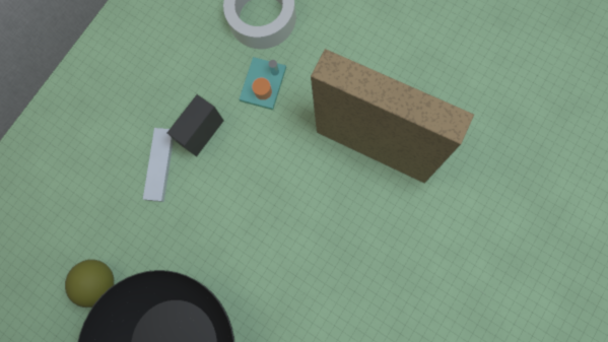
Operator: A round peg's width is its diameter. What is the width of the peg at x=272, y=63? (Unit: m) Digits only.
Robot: 0.013
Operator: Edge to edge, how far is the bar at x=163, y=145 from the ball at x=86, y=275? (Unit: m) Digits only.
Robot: 0.105
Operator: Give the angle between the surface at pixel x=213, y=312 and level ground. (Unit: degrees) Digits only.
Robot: 59
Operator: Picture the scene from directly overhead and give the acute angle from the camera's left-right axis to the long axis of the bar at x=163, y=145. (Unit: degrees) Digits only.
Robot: 85
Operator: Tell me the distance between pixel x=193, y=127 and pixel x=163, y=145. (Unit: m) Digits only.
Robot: 0.089
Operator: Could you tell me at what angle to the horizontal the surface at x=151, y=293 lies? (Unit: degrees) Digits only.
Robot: 58
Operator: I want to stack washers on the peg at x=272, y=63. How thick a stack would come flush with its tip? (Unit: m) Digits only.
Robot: 0.036
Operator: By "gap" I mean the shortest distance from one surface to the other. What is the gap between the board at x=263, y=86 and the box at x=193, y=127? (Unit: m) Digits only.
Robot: 0.039
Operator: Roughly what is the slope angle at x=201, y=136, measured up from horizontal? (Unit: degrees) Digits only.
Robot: 90
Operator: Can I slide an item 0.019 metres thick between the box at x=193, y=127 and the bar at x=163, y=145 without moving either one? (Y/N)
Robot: N.
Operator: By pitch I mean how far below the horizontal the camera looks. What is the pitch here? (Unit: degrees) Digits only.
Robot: 79
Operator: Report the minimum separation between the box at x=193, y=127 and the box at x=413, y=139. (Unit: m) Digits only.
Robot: 0.146
